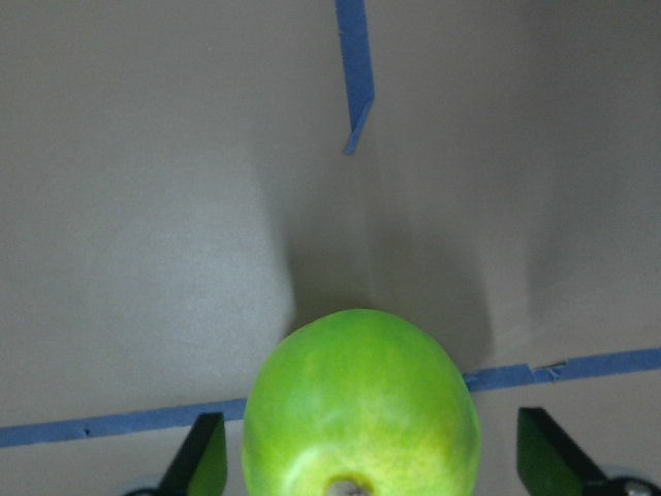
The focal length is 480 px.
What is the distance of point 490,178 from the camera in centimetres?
17.6

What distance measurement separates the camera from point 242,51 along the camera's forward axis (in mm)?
168

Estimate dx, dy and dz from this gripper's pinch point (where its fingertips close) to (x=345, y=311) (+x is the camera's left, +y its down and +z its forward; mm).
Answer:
(7, -35, 13)

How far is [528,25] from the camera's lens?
0.163m

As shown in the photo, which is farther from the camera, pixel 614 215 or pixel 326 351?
pixel 614 215

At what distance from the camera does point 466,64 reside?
16.7 centimetres

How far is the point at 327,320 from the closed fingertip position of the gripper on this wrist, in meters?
0.036

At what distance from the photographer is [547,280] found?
0.607 feet

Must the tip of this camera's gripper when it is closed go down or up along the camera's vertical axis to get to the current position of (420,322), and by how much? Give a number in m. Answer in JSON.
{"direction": "up", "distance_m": 0.028}

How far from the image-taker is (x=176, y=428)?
0.678 feet

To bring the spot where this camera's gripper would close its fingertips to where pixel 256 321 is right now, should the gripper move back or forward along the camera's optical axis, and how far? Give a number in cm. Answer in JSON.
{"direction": "forward", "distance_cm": 3.3}

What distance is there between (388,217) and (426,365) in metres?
0.058

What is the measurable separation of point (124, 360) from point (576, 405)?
0.188 meters

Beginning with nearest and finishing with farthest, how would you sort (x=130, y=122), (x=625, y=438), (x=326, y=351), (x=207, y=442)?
(x=207, y=442) → (x=326, y=351) → (x=130, y=122) → (x=625, y=438)

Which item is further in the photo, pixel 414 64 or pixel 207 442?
pixel 414 64

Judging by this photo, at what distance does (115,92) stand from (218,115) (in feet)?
0.125

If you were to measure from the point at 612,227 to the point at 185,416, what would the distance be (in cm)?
18.7

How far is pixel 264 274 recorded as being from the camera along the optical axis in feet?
0.617

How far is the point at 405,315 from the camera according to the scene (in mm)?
190

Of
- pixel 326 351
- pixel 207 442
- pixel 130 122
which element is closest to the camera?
pixel 207 442

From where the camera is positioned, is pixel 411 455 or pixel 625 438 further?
pixel 625 438

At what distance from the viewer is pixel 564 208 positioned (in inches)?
7.00

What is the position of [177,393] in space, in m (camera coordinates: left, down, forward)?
(0.065, 0.061, 0.202)

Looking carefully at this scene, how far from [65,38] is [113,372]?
0.427 ft

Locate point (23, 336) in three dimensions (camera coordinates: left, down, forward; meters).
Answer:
(0.128, 0.037, 0.198)

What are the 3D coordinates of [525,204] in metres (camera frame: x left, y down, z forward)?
(-0.071, -0.016, 0.178)

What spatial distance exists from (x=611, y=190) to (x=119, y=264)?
0.189m
